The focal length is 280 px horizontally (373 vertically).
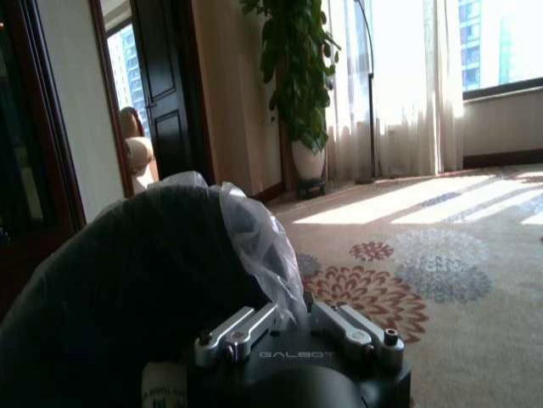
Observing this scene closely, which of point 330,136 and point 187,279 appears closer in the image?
point 187,279

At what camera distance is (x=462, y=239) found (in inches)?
52.61

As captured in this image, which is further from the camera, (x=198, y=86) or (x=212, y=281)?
(x=198, y=86)

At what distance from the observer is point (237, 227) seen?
19.6 cm

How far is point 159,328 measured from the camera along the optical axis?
0.593 ft

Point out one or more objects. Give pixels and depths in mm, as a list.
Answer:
- bin (126, 290): 176 mm

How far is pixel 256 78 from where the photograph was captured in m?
2.717

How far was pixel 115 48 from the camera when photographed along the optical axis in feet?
14.161

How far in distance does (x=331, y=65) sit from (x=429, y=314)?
7.132ft

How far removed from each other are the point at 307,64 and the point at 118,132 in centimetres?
156.0

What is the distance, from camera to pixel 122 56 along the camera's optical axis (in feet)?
14.003

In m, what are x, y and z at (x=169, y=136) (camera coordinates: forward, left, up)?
(2.929, 1.110, 0.588)

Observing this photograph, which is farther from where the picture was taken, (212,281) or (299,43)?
(299,43)

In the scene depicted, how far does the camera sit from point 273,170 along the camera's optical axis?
298.7cm

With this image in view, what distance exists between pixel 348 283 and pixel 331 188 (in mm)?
1767

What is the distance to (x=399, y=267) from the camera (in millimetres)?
1214

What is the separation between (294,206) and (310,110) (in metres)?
0.649

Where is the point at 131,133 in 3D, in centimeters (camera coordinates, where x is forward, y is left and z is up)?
(385.2, 198.6, 81.1)
